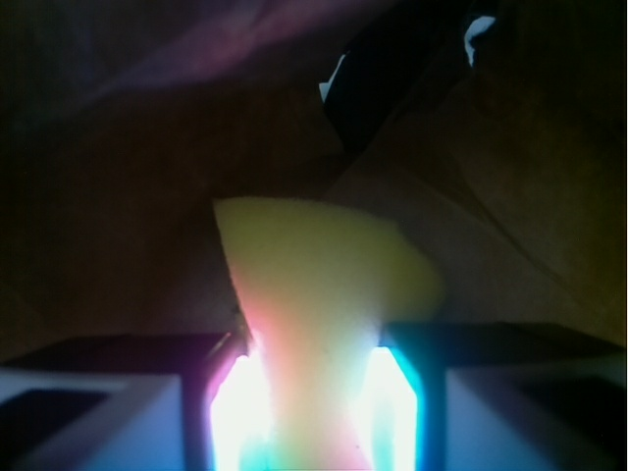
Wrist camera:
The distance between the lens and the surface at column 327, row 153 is 8.7 cm.
